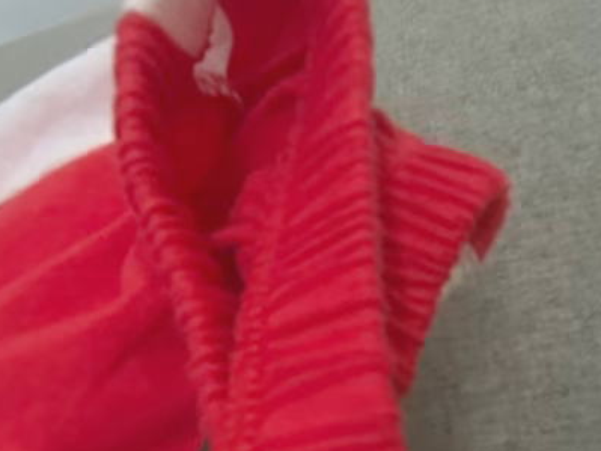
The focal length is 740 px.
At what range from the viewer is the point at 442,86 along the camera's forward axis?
0.178 metres

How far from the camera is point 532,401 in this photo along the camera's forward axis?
0.354ft

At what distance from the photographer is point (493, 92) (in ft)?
0.555

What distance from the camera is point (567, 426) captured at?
103 millimetres

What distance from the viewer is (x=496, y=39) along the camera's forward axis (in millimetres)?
186

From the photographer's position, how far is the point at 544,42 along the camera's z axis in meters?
0.178

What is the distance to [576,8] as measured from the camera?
186 millimetres
